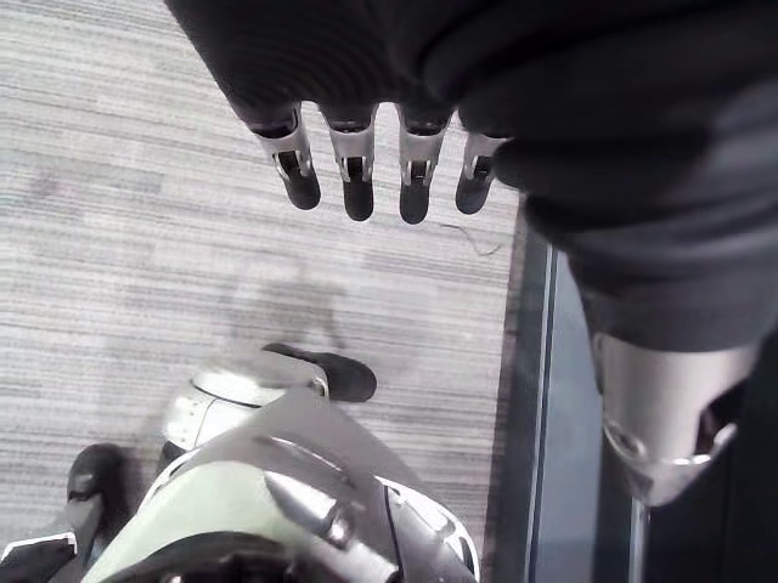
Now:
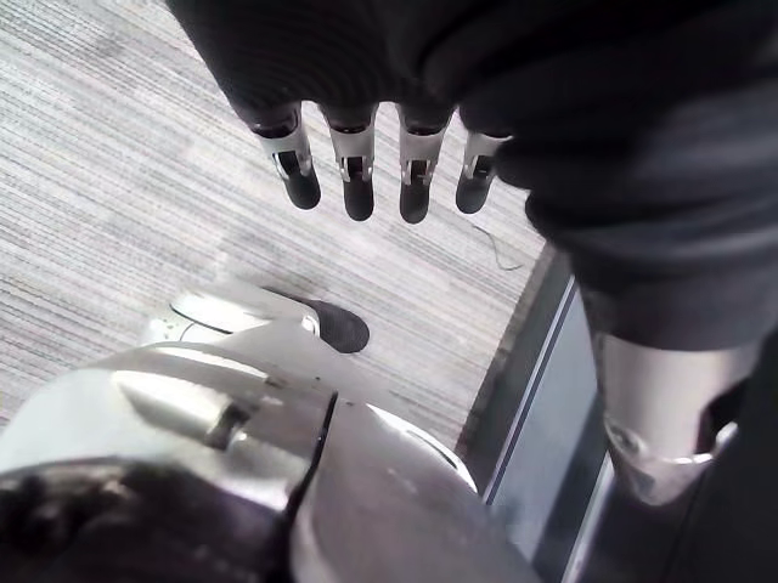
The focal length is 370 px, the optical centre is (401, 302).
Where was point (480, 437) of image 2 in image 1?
[516, 419]
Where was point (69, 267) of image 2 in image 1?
[87, 400]
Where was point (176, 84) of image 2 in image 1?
[118, 197]
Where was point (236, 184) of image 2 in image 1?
[207, 268]
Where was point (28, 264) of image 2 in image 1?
[49, 411]
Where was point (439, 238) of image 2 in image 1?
[414, 248]
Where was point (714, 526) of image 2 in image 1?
[763, 432]
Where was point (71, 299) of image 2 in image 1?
[99, 428]
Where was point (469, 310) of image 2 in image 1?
[465, 305]
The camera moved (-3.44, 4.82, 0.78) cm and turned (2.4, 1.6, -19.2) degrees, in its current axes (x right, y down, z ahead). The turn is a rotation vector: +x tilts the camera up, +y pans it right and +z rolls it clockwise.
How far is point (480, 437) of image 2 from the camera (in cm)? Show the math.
Same point in image 1: (516, 419)
Lens distortion: small
With the camera's turn undone = (516, 419) rotated by (-2.4, -1.6, 19.2) degrees = (459, 465)
Disparity in y = 465 - 437 = 28 px
Pixels from centre = 465 - 302 = 163 px
Depth = (focal length · move down - pixels from centre · move ahead) / disparity = (370 · 4.82 - 163 · 0.78) / 28 = (1783.4 - 127.14) / 28 = 1656.26 / 28 = 59.2 cm
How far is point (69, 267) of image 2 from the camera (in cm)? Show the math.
Same point in image 1: (87, 400)
Lens distortion: small
With the camera's turn undone = (87, 400) rotated by (-2.4, -1.6, 19.2) degrees = (49, 305)
Disparity in y = 305 - 267 = 38 px
Pixels from centre = 305 - 302 = 3 px
Depth = (focal length · move down - pixels from centre · move ahead) / disparity = (370 · 4.82 - 3 · 0.78) / 38 = (1783.4 - 2.34) / 38 = 1781.06 / 38 = 46.9 cm
